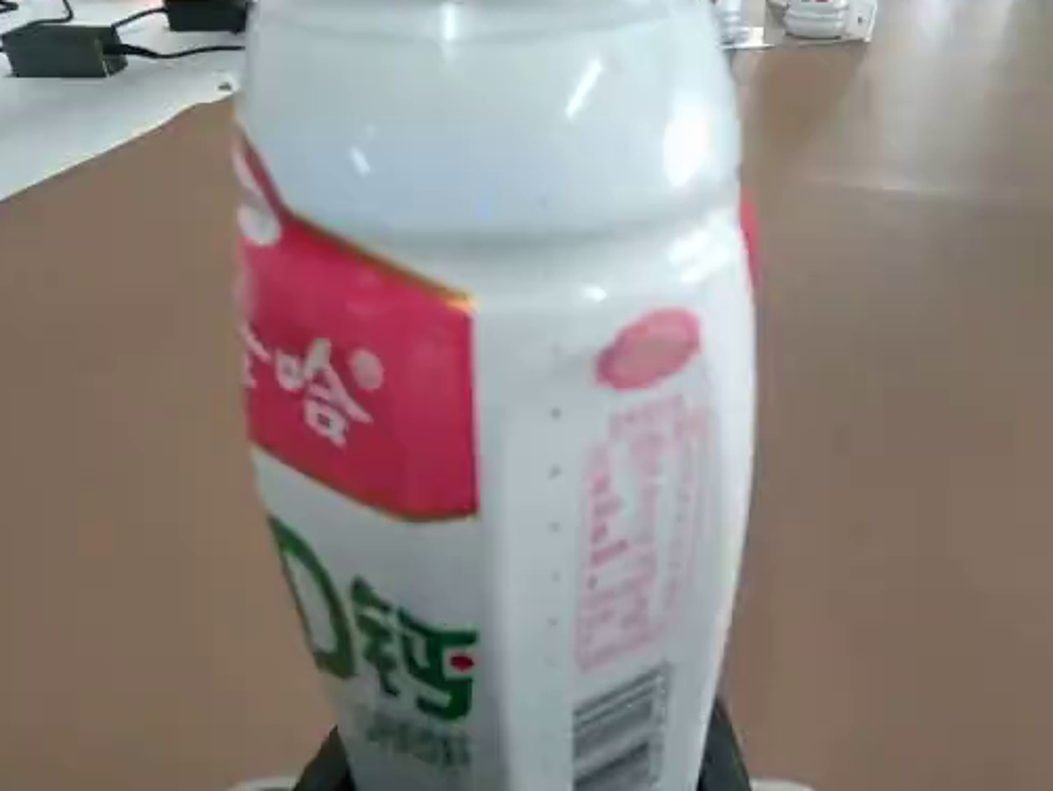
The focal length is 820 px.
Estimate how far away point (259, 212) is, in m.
0.07
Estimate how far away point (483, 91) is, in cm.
6.0
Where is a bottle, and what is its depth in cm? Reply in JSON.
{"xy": [493, 296], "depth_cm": 6.3}
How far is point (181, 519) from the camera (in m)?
0.27
